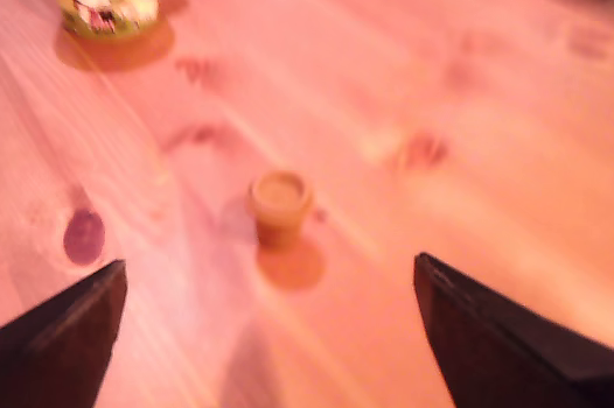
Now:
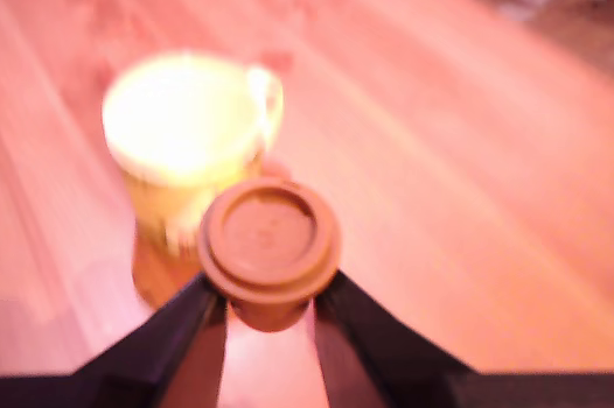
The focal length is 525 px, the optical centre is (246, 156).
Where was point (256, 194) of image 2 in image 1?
moved
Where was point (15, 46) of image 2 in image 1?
out of view
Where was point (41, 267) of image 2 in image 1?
out of view
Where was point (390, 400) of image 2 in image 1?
on the gripper
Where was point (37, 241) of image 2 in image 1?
out of view
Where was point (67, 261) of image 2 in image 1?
[3, 44]
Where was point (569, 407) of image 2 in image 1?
on the gripper
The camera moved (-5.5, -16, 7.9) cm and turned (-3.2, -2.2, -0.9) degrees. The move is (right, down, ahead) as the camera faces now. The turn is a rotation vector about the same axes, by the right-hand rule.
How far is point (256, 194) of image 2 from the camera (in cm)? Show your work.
Match in image 1: it moved, so can't triangulate
Depth ≈ 10.5 cm
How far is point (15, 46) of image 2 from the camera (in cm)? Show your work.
Match in image 1: out of view, so can't triangulate
Depth ≈ 43.4 cm
